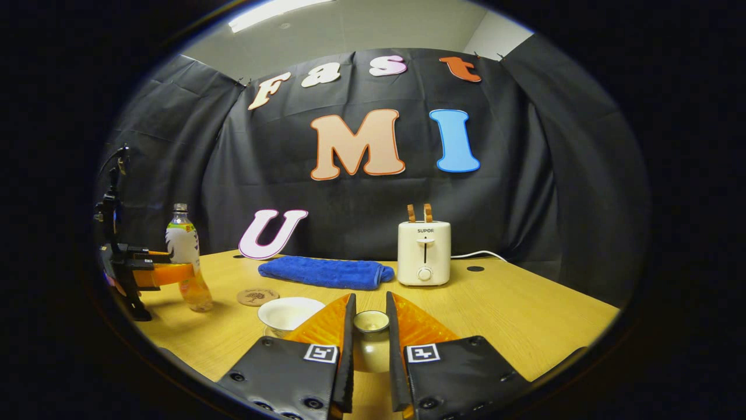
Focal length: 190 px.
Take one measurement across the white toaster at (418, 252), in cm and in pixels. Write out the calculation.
True size ≈ 13.2 cm
Endpoints: (397, 252), (450, 254)
Size in the image = √((450 − 397)² + (254 − 252)²) = 53 px
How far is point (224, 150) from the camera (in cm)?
84.3
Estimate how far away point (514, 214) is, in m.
0.604
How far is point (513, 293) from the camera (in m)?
0.300
